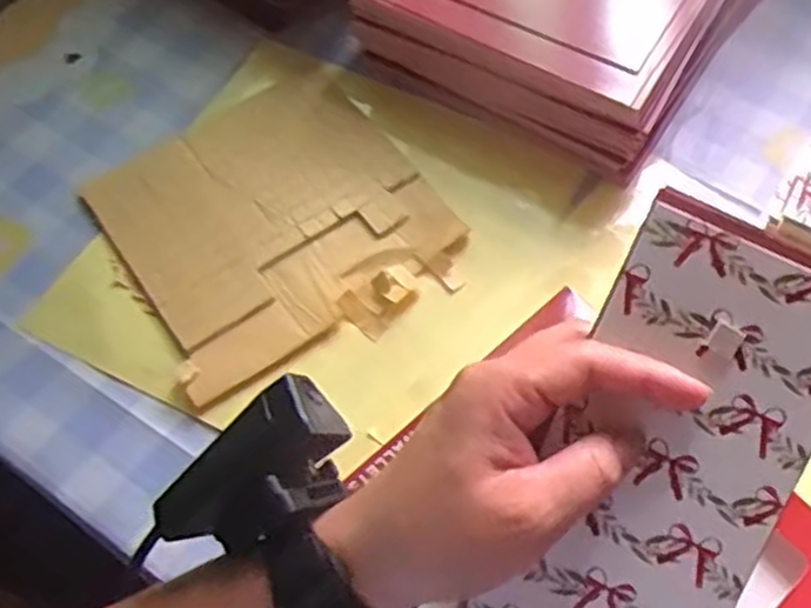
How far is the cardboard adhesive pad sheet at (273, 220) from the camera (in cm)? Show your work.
Edge pixels: (147, 302), (413, 163)
Physical size ≈ 15.8 cm
Size in the image = √((413 − 147)² + (302 − 163)²) = 300 px
Focal length ≈ 830 px
Distance = focal length × physical size / size in the image = 830 × 15.8 / 300 = 43.7 cm
